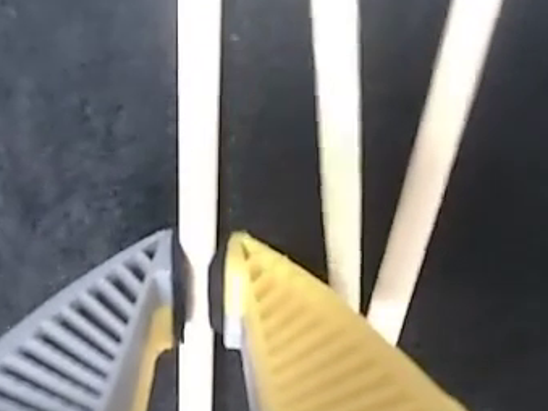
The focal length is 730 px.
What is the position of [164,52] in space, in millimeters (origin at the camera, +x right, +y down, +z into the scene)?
(-15, -21, 97)

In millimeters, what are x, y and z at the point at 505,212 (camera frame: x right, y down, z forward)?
(36, 1, 117)

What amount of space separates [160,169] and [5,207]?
0.024 metres

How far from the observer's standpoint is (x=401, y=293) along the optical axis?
0.411 ft

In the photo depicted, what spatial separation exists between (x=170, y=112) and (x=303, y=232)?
0.102 ft

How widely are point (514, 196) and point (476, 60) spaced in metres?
0.024

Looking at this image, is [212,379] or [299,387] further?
[212,379]

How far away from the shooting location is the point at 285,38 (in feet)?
0.333

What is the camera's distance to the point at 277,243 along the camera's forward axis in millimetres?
120

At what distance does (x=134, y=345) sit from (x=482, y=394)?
6.6 cm

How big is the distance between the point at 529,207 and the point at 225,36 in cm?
5.4

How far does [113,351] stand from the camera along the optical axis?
0.325 feet

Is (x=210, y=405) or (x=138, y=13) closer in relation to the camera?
(x=138, y=13)

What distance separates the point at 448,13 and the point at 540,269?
46 mm

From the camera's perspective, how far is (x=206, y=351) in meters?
0.131

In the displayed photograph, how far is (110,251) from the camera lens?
113 mm

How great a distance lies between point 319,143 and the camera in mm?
111

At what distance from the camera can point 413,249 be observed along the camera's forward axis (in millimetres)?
121

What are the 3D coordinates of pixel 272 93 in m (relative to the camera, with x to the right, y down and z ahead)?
(0.000, -0.016, 0.106)

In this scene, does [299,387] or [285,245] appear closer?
[299,387]

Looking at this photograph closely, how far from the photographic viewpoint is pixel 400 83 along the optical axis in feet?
0.345
